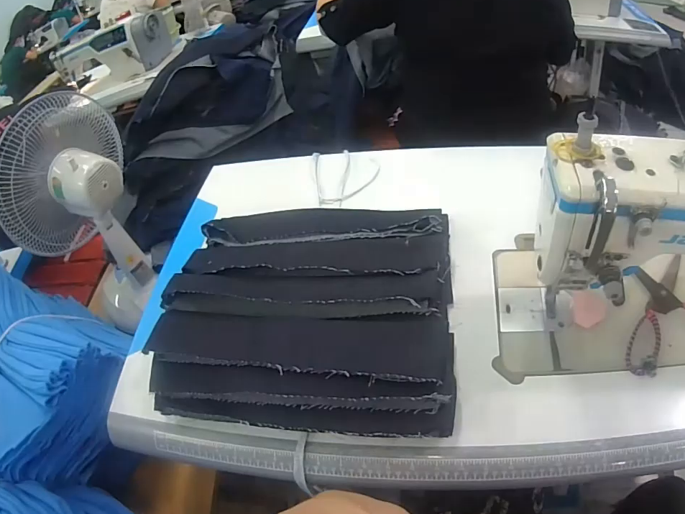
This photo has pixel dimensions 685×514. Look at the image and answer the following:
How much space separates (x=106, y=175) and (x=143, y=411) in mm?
444

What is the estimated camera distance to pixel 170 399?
18.45 inches

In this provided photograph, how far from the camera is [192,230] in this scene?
27.79 inches

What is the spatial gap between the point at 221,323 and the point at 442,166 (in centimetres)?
42.4

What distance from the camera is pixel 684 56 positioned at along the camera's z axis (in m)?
1.626

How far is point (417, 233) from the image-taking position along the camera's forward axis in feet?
1.763

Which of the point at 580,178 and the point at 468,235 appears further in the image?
the point at 468,235

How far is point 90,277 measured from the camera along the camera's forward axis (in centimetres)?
112.9

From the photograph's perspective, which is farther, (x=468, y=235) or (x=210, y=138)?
(x=210, y=138)

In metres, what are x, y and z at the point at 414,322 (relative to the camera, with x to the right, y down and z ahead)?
(0.073, 0.067, 0.445)

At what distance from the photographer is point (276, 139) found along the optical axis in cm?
113.1

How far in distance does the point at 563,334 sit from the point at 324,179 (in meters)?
0.441

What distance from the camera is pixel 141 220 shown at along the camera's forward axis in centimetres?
101.3

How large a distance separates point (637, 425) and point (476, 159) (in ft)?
1.583

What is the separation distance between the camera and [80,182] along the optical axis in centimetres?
69.9

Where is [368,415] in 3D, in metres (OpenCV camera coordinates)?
(0.022, 0.150, 0.401)

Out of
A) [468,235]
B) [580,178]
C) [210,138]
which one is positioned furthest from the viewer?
[210,138]

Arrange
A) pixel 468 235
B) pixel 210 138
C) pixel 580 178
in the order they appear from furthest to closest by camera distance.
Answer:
pixel 210 138 > pixel 468 235 > pixel 580 178

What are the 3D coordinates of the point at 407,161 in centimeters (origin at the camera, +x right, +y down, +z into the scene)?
(10.5, -15.9, 71.5)

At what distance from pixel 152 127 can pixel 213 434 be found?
81.5 centimetres

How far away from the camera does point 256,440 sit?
1.505ft

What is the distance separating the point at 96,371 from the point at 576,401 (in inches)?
24.65
